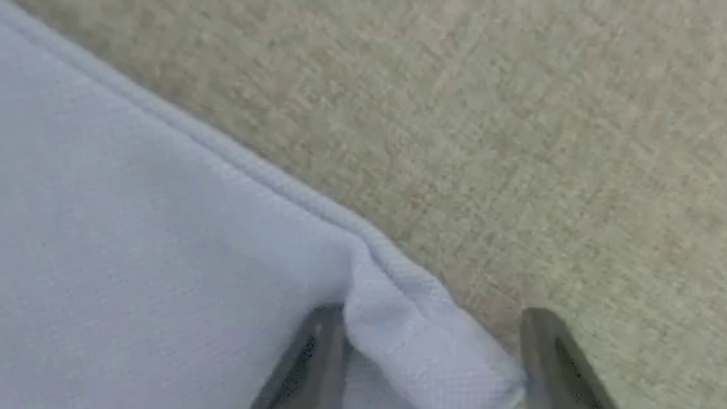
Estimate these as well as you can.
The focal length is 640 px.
Input: Say the depth of the point at (48, 258).
1. 4.3 centimetres
2. 8.9 centimetres
Output: 2. 8.9 centimetres
Input: Give the 3D distance separating the point at (481, 81) and the point at (685, 112).
1. 0.9 centimetres
2. 1.9 centimetres
3. 0.4 centimetres
4. 4.0 centimetres
Output: 4. 4.0 centimetres
Input: I want to know how far the point at (223, 234) is from the camera.
1. 3.5 centimetres
2. 9.4 centimetres
3. 5.7 centimetres
Output: 2. 9.4 centimetres
Input: How far does the point at (579, 252) lie from the point of view of this shot?
1. 10.4 centimetres
2. 6.5 centimetres
Output: 1. 10.4 centimetres
